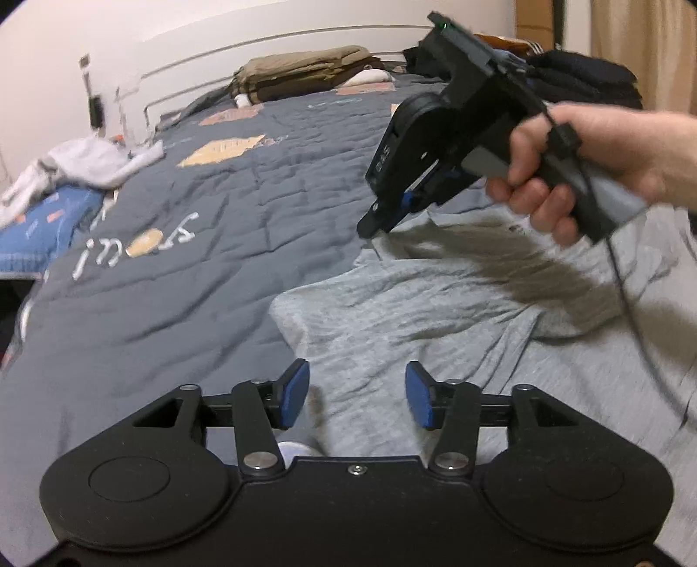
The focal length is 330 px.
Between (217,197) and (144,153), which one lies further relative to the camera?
(144,153)

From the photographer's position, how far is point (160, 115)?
1.262m

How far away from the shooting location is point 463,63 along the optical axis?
0.156 m

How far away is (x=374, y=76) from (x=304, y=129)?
796mm

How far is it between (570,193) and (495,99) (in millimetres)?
73

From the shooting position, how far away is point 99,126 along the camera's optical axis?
1.185 meters

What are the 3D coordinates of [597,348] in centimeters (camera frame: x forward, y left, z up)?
(19.7, -18.5, -4.7)

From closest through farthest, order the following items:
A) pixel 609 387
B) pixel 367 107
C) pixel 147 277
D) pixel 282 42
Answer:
1. pixel 609 387
2. pixel 147 277
3. pixel 367 107
4. pixel 282 42

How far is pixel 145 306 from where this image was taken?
0.283 m

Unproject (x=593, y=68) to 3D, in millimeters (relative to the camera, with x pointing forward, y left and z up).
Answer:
(533, -626, 577)

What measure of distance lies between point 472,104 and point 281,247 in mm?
234

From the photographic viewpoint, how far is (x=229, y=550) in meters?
0.035

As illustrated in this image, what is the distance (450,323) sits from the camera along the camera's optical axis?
0.220 m

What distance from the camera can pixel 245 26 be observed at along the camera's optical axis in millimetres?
1141

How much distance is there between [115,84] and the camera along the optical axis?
1.093 metres

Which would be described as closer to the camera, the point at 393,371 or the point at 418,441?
the point at 418,441

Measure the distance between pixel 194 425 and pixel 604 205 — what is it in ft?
0.670

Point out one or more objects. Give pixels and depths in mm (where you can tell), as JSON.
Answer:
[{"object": "blue pillow", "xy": [35, 236]}, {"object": "dark grey quilted bedspread", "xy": [174, 262], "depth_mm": 337}, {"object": "cable", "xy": [627, 305]}, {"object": "light grey garment", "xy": [436, 314], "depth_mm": 225}]
